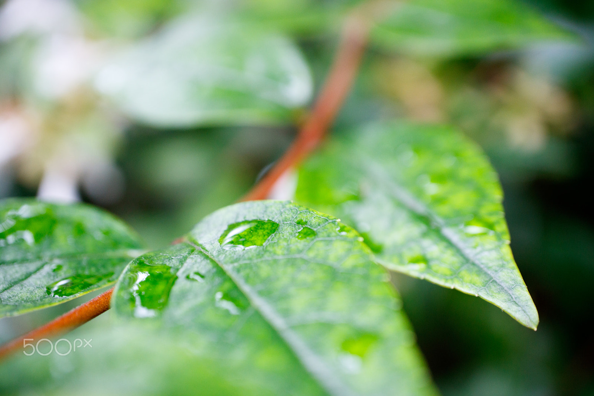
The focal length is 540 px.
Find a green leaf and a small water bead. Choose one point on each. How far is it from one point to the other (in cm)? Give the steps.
Green leaf: pixel (423, 208), depth ≈ 4.9 cm
Small water bead: pixel (75, 284), depth ≈ 4.2 cm
Gap across the image ≈ 2.9 cm
Depth gap = 4.9 - 4.2 = 0.7 cm
Straight-line distance = √(gap across the image² + depth gap²) = √(2.9² + 0.7²) = 3.0 cm
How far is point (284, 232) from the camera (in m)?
0.039
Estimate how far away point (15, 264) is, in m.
0.043
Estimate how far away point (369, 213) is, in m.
0.051
